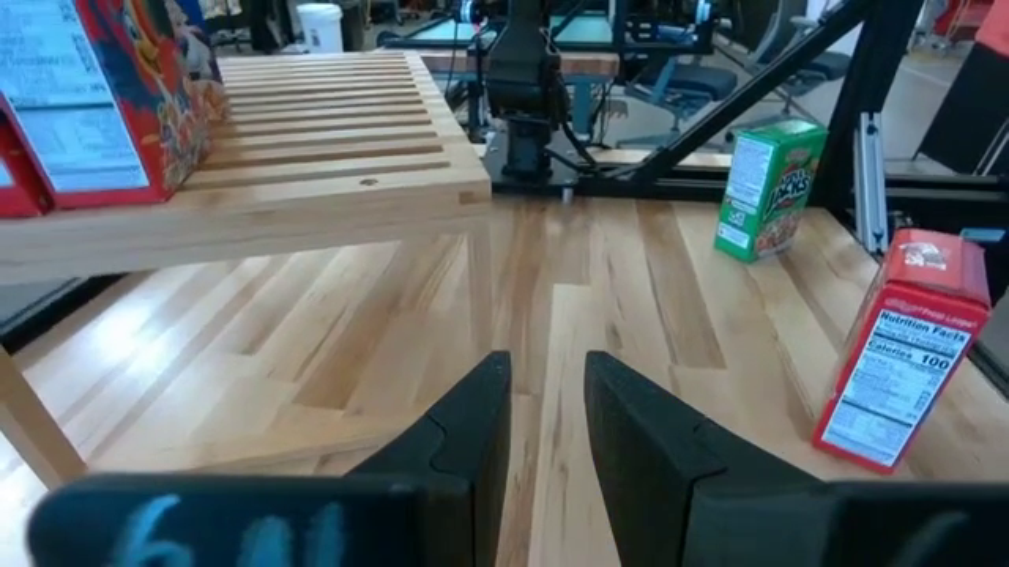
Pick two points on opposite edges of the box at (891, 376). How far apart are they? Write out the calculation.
True size ≈ 13.5 cm
Edges: (852, 458), (960, 237)
Apparent size = √((960 − 852)² + (458 − 237)²) = 246 px
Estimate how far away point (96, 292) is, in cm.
45.5
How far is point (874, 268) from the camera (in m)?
0.484
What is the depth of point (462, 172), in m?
0.248
